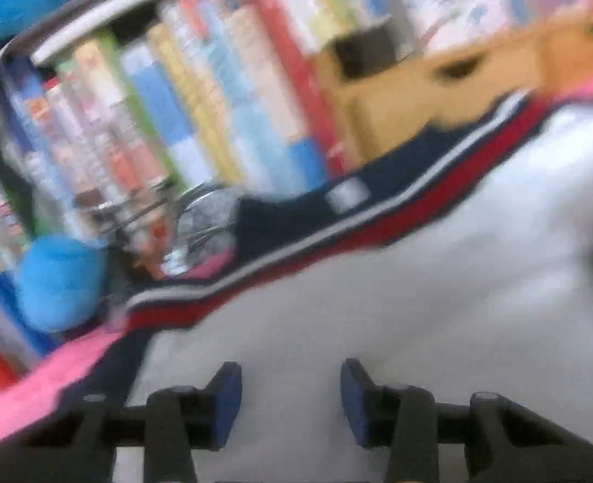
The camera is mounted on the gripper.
Query: what's the real distance the surface at (311, 99) to the surface at (71, 12)
Result: About 213 millimetres apart.
Query: The surface at (183, 71) and the surface at (39, 397): which is further from the camera?
Result: The surface at (183, 71) is deeper.
Query: Camera distance of the surface at (71, 12)?
Result: 252 millimetres.
Query: Is the surface at (163, 119) less than 100 millimetres away from where the picture was taken?
Result: no
Query: the surface at (502, 157) further from lens than the surface at (238, 60)
Result: no
Query: Need depth of the surface at (311, 99) from the camera.
Result: Looks like 318 millimetres.
